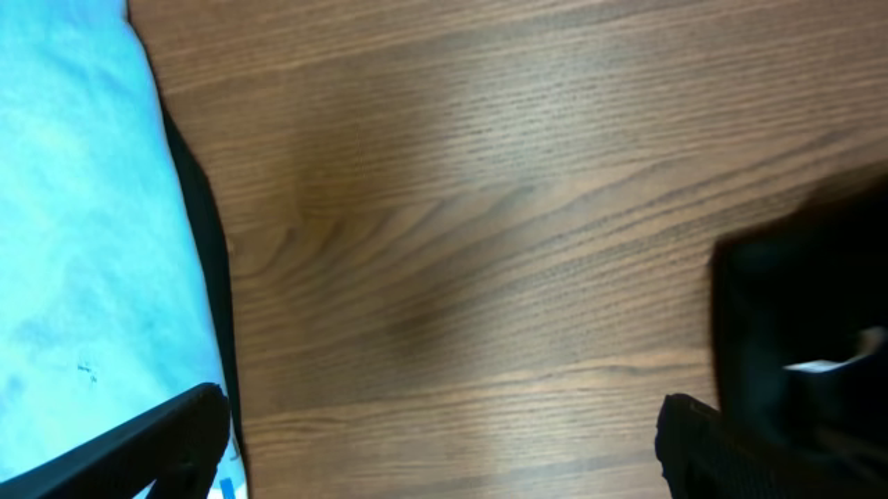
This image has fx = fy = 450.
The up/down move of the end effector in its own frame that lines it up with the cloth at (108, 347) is 10.0 centimetres down.
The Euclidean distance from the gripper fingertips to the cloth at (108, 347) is 27.0 centimetres.
